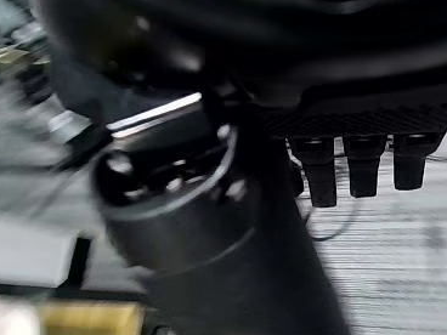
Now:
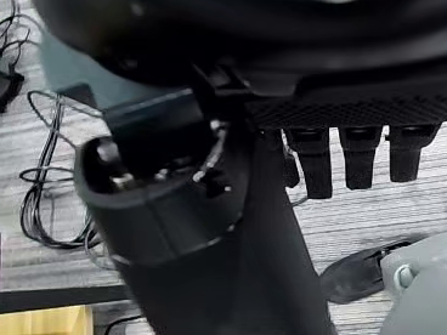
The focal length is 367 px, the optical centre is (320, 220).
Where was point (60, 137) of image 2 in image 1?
hidden
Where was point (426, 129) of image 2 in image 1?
on the gripper
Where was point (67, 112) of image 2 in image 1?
hidden
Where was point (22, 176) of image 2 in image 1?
hidden
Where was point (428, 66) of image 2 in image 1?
on the gripper
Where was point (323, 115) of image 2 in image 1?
on the gripper
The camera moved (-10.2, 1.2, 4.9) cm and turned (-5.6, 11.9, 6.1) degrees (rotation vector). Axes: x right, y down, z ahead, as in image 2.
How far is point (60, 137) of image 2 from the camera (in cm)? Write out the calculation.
Same point in image 1: hidden, so can't triangulate
Depth ≈ 70.2 cm
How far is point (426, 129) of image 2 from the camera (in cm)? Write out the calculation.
Same point in image 1: it moves with the camera, so can't triangulate
Depth ≈ 9.8 cm
